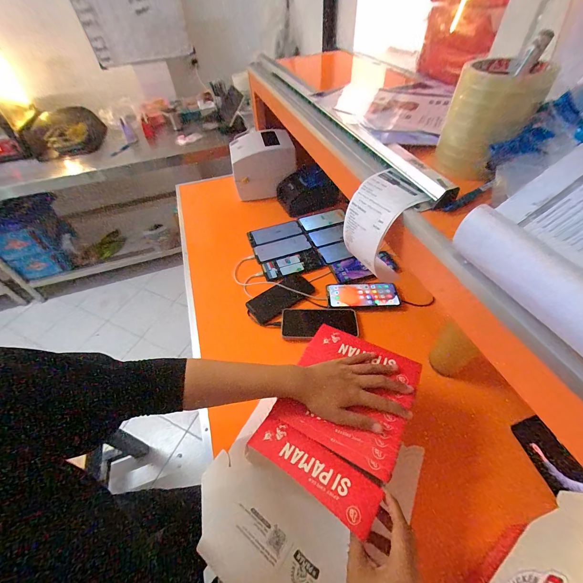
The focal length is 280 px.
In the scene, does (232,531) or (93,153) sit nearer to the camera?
(232,531)

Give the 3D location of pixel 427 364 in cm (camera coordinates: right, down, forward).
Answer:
(27.9, 15.0, 56.4)

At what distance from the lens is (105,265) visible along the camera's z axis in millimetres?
1886

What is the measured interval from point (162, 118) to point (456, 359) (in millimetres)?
1925

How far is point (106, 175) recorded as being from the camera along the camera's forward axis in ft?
4.81

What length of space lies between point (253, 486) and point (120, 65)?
88.97 inches

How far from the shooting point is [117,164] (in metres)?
1.49

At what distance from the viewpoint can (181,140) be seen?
159.8cm

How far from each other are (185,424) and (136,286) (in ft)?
3.65

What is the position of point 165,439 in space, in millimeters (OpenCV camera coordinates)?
(-583, 684, 1270)

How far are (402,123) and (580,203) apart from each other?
0.34 metres

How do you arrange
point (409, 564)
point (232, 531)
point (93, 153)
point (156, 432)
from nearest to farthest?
point (409, 564), point (232, 531), point (156, 432), point (93, 153)

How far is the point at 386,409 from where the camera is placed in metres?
0.40

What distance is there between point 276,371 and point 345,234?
0.758 feet

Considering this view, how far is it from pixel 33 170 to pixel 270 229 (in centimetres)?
143.3

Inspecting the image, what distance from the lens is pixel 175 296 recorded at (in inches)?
77.49

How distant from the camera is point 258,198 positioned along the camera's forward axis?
101.4cm

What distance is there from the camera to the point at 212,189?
1158mm

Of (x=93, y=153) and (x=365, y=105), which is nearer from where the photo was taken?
(x=365, y=105)

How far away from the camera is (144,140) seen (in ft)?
5.86

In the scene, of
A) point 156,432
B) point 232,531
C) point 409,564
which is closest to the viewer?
point 409,564

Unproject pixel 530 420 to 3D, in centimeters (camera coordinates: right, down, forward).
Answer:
(39.0, 21.0, 44.9)

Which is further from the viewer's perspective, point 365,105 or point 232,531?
point 365,105
